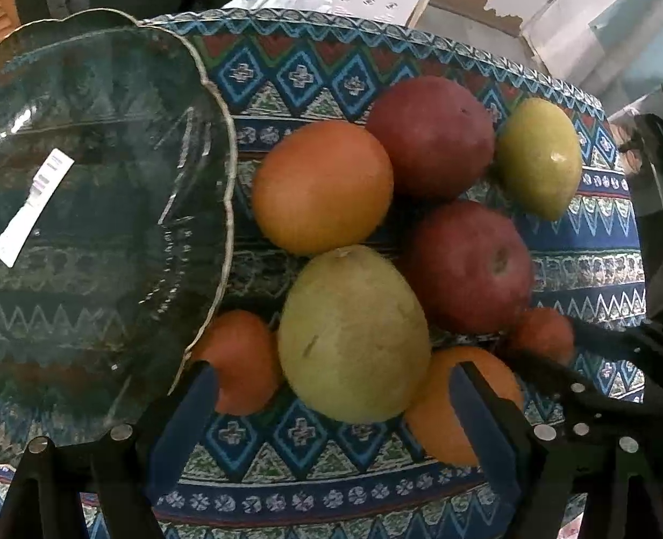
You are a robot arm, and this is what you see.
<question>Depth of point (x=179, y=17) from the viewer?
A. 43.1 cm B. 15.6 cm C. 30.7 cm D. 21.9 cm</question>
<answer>B. 15.6 cm</answer>
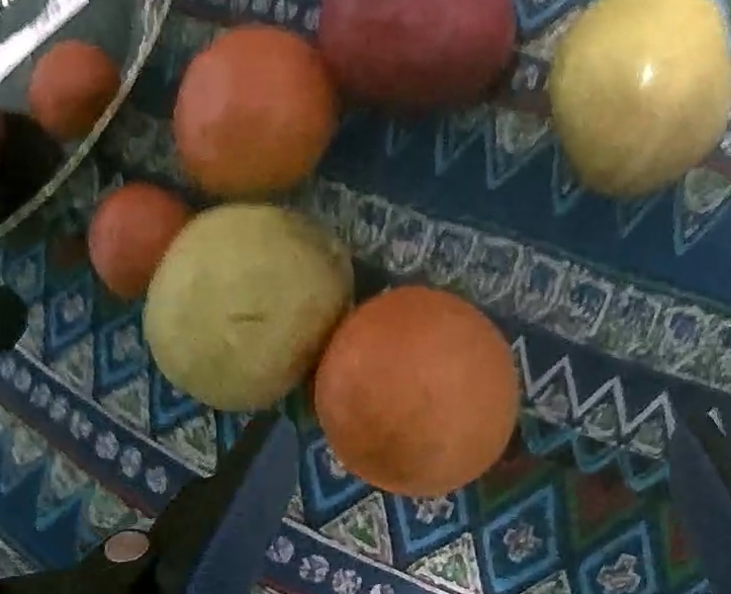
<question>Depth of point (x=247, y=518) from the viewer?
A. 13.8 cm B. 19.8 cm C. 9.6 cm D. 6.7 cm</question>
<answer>C. 9.6 cm</answer>
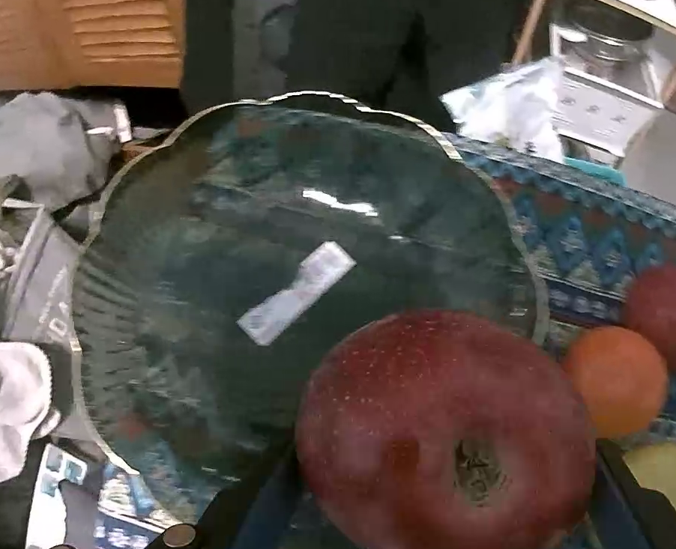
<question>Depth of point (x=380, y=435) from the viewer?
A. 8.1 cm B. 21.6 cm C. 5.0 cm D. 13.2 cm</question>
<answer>A. 8.1 cm</answer>
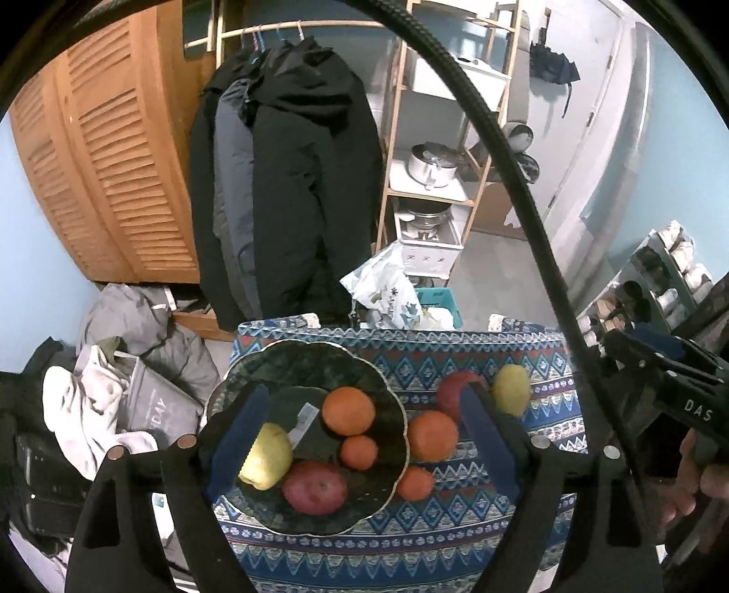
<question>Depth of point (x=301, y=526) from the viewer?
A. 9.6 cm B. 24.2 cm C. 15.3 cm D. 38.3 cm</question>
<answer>B. 24.2 cm</answer>
